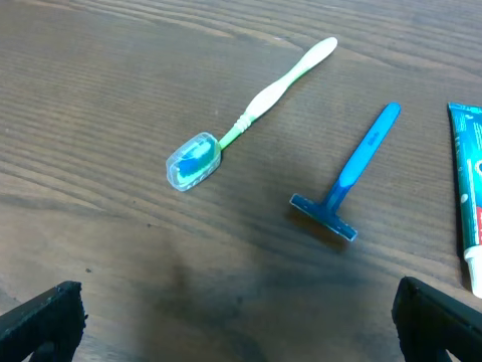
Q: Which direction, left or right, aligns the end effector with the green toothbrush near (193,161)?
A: Hmm, left.
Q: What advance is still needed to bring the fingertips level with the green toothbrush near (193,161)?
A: Close to 11.1 cm.
